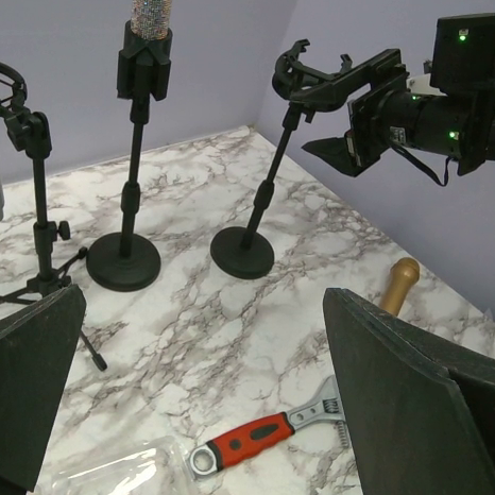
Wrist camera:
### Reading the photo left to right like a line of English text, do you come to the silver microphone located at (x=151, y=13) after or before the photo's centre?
Before

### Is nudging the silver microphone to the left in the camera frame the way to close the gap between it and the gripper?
No

